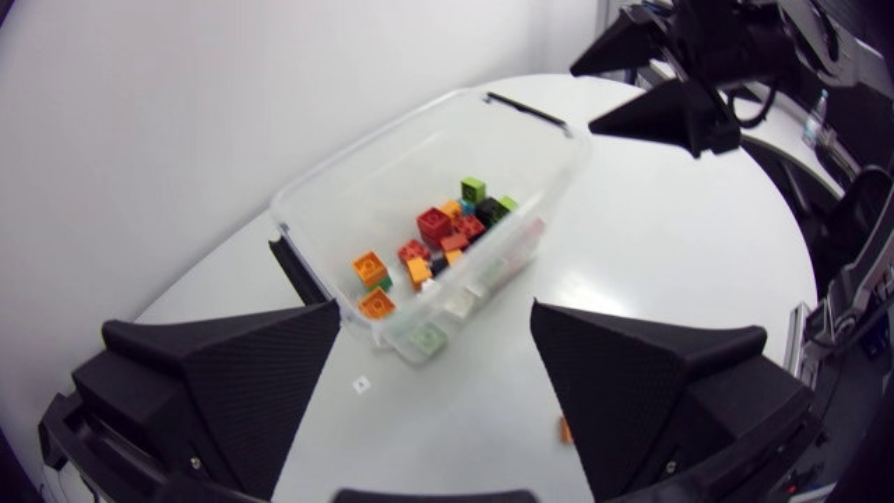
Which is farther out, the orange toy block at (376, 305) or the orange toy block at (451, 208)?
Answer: The orange toy block at (451, 208).
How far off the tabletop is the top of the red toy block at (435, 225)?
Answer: 2.0 inches.
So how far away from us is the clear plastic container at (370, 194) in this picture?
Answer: 13.9 inches.
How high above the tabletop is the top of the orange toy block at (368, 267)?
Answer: 1.9 inches.
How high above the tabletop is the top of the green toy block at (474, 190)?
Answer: 2.4 inches.
